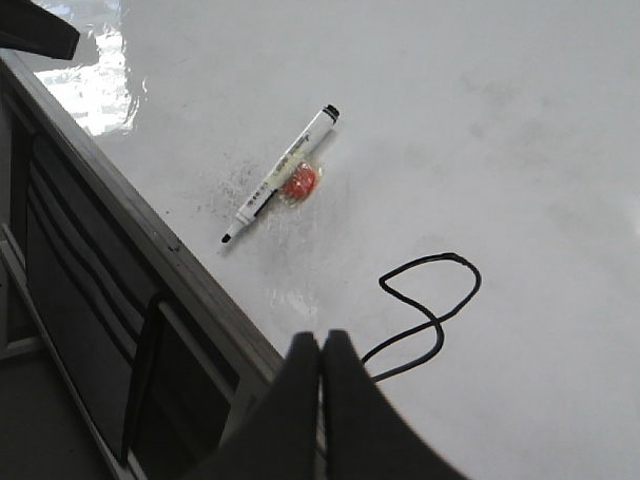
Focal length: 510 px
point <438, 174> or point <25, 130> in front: point <438, 174>
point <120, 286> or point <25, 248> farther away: point <25, 248>
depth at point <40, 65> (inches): 26
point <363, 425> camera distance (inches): 3
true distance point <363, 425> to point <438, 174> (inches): 12
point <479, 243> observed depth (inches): 13
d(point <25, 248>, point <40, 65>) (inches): 14
